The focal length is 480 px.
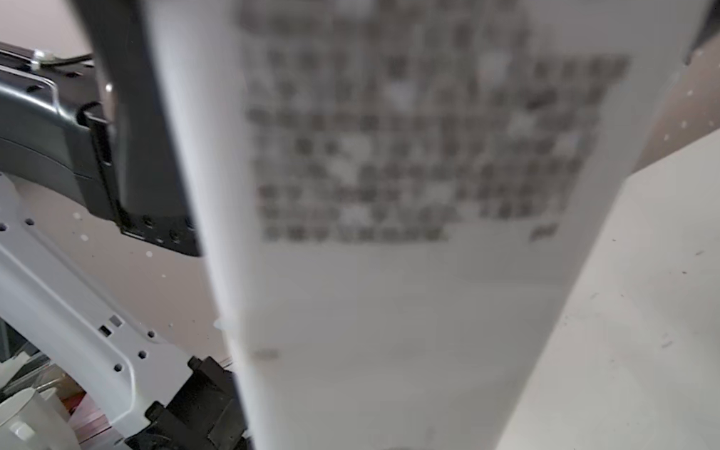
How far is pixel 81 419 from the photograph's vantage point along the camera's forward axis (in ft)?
2.426

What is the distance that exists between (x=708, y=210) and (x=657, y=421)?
277 millimetres

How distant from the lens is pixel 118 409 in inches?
14.17

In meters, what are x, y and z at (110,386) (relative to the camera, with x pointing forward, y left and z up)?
(0.357, 0.181, -0.112)

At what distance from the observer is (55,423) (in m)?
0.662

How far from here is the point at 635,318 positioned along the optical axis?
1.361ft

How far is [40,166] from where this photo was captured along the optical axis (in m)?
0.280

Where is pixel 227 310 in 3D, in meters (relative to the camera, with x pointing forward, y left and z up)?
(0.062, 0.017, -0.010)

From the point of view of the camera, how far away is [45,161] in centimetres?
27.7

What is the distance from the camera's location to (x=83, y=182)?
0.902 feet

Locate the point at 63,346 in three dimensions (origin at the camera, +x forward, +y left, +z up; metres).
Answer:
(0.352, 0.208, -0.082)

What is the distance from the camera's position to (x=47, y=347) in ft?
1.163

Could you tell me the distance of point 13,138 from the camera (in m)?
0.277
